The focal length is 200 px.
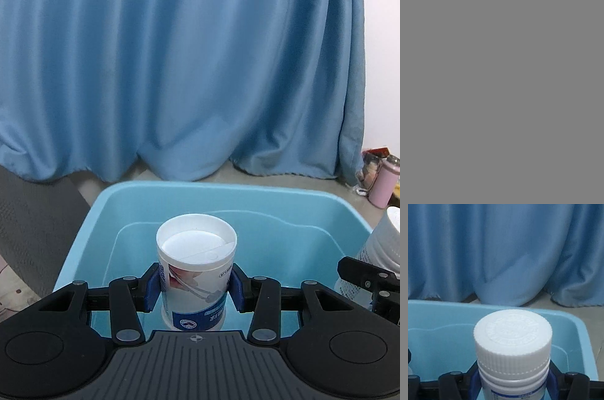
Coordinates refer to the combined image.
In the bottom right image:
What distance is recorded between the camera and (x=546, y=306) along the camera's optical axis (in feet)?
2.35

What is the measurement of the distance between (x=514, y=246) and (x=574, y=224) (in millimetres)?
226

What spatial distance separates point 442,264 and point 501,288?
0.28 metres

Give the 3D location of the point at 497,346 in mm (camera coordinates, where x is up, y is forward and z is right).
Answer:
(-21, 94, -4)

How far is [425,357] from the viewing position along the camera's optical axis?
0.36 m

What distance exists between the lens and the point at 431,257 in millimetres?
817

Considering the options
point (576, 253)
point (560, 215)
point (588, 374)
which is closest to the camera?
point (588, 374)

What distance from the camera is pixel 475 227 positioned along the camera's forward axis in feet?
2.47

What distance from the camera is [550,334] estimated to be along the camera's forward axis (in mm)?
99

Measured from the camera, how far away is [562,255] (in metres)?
0.68

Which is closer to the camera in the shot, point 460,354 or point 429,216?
point 460,354

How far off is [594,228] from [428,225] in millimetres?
651

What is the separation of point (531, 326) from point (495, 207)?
669 mm

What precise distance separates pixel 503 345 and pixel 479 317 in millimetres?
215

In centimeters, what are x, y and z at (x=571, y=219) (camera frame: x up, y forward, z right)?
(28.1, 60.4, 21.5)

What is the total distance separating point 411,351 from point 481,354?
30.8 centimetres

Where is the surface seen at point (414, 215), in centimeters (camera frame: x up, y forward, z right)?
(38.2, 74.8, -40.1)

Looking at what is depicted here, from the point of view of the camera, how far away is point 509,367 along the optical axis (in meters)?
0.09

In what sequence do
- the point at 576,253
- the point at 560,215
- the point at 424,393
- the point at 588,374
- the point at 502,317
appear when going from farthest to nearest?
the point at 576,253
the point at 560,215
the point at 588,374
the point at 502,317
the point at 424,393

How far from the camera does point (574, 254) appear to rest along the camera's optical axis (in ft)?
2.22

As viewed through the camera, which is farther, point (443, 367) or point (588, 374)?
point (443, 367)

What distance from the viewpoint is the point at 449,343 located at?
0.33 metres
